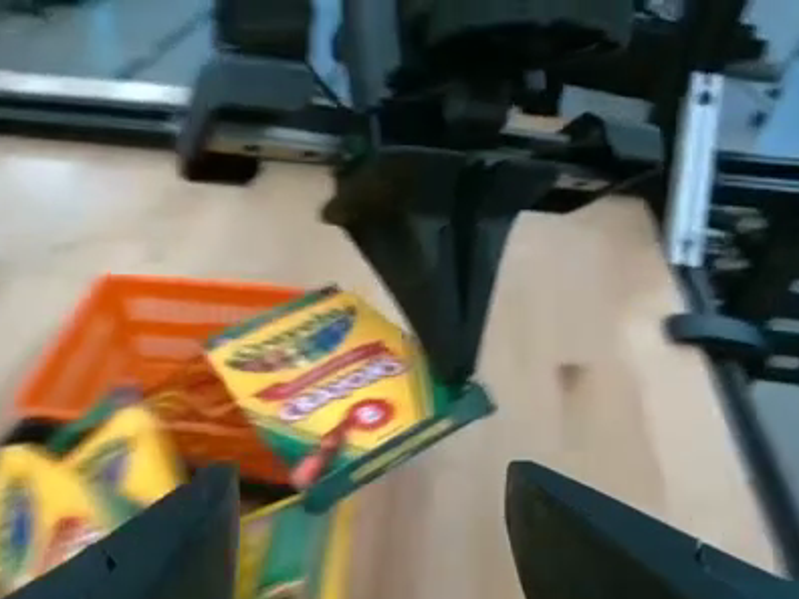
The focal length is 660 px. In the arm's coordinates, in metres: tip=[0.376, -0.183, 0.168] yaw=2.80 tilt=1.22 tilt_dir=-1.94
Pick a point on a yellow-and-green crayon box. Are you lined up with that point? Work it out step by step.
Yellow-and-green crayon box: at (325, 380)
Spot straight below the gripper: below the image
Gap right in the image ≈ 0.000 m
Gap up in the image ≈ 0.109 m
Image right, in the arm's axes = (cos(yaw), sin(yaw)) = (cos(2.80), sin(2.80)) = (-0.942, 0.335)
Image up, in the arm's axes = (-sin(yaw), cos(yaw)) = (-0.335, -0.942)
Move = gap right · image right + gap up · image up = 0.000 · (-0.942, 0.335) + 0.109 · (-0.335, -0.942) = (-0.037, -0.103) m
Goal = tip + move = (0.376, -0.183) + (-0.037, -0.103) = (0.339, -0.286) m
Distance to move = √((-0.037)² + (-0.103)²) = 0.109 m
Lined up (within 0.02 m)? 0.109 ≥ 0.02, so no
